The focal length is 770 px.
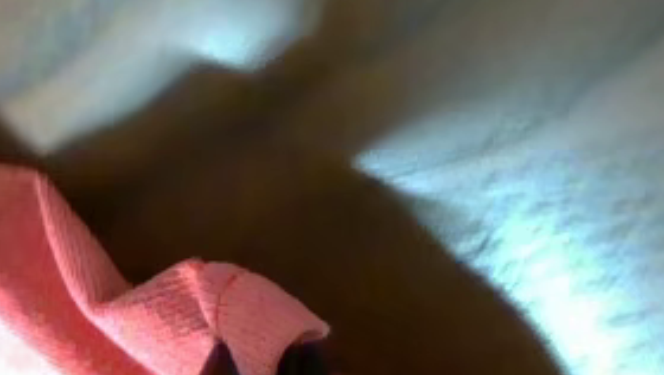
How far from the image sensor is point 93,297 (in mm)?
118

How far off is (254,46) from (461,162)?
0.109 feet

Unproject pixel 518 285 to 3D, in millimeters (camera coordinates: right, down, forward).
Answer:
(28, 15, 122)

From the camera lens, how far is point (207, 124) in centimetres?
11.0

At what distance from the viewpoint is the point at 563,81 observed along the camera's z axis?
0.336 ft

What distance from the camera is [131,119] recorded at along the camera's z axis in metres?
0.111

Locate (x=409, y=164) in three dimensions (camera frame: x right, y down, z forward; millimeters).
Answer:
(11, -3, 112)

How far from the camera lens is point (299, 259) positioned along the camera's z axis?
123mm

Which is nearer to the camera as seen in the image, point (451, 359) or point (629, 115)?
point (629, 115)

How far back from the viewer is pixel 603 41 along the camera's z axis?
9.9 centimetres

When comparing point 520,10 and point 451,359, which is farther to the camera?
point 451,359

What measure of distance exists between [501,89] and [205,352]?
0.186 ft

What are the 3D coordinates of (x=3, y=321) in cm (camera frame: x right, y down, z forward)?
(-5.3, 2.2, 12.2)

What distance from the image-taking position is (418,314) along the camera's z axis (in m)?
0.127

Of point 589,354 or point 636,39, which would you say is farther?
point 589,354

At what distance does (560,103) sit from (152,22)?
5.6 cm

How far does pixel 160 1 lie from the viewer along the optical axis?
0.329ft

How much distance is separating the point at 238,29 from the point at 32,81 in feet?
0.107

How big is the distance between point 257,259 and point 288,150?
0.021 m

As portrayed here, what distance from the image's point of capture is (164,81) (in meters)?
0.107
